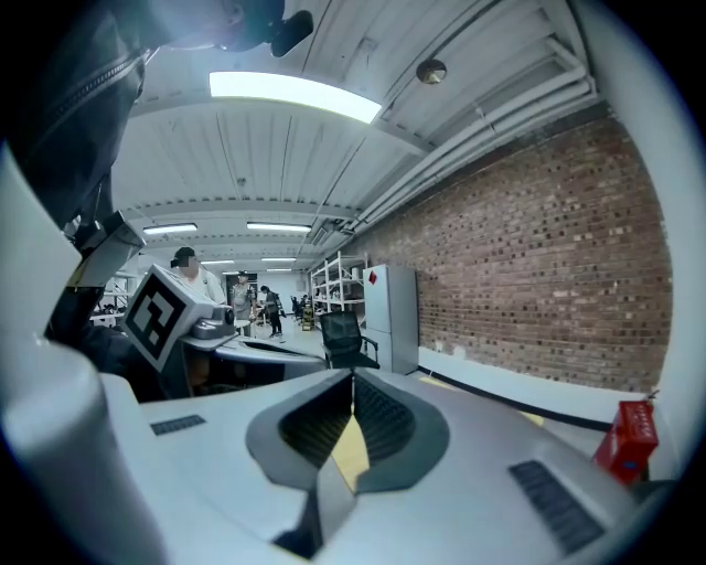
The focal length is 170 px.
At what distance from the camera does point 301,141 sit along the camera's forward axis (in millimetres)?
1419

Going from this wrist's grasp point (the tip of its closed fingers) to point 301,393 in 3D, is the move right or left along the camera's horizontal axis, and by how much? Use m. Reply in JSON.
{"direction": "left", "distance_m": 0.020}

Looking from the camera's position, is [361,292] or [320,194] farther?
[361,292]

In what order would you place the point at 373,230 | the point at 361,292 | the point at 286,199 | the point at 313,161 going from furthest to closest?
the point at 361,292 → the point at 373,230 → the point at 286,199 → the point at 313,161

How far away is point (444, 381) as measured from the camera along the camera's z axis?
1.78m

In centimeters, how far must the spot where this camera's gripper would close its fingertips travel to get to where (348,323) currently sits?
188.3

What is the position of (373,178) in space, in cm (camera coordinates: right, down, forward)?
(27.1, -156.9, 218.6)

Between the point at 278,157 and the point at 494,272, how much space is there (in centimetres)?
261.1

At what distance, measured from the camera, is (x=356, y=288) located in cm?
372.1

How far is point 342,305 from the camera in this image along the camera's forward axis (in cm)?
300.3

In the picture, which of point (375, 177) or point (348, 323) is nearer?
point (348, 323)

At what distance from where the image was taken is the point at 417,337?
2.14 m

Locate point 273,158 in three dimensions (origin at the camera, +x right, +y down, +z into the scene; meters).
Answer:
(-0.967, -1.509, 1.583)

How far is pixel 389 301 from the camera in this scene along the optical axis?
190.9cm

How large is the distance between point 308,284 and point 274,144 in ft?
13.67

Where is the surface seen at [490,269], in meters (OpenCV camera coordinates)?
(1.285, -0.152, 1.331)

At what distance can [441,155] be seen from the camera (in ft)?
4.13

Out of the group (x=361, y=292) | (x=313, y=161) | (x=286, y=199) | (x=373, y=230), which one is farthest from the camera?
(x=361, y=292)

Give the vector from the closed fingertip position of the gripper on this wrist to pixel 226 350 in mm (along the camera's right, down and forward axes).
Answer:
(-101, 1, 9)

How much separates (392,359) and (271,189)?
9.531 feet

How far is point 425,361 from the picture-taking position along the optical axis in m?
2.07

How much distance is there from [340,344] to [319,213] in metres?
2.21

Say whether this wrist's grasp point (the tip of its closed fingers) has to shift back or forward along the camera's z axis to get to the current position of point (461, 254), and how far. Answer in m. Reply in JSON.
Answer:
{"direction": "forward", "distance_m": 1.493}

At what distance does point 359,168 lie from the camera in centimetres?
196.0

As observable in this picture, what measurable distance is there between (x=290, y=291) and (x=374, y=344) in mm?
4256

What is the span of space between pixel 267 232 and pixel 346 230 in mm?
2045

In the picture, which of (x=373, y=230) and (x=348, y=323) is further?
(x=373, y=230)
